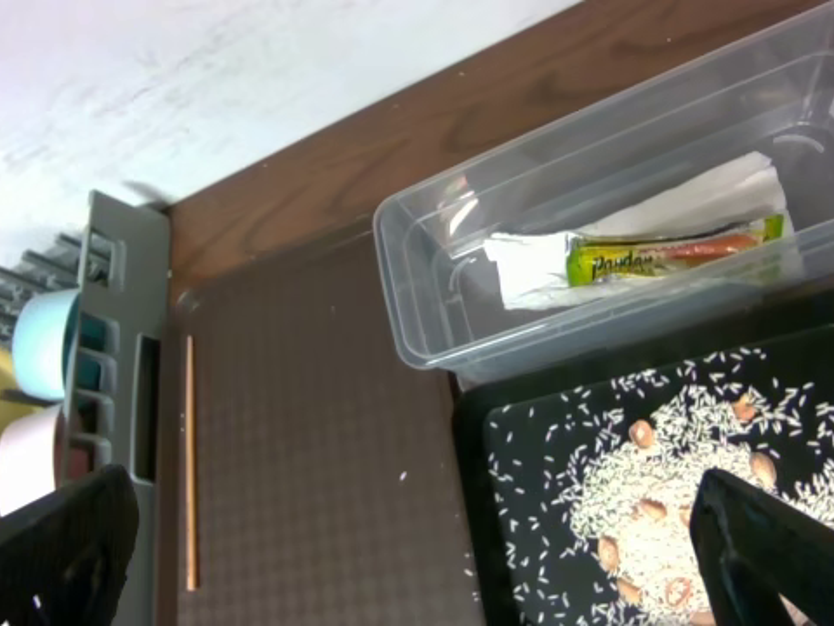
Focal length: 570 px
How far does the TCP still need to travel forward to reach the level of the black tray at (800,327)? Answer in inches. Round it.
About 10 inches.
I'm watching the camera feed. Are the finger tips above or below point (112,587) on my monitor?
The finger tips appear above point (112,587) in the photo.
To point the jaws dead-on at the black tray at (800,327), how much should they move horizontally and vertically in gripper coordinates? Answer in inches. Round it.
Shift 10 inches to the right and 3 inches down.
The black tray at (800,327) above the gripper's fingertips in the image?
Yes.
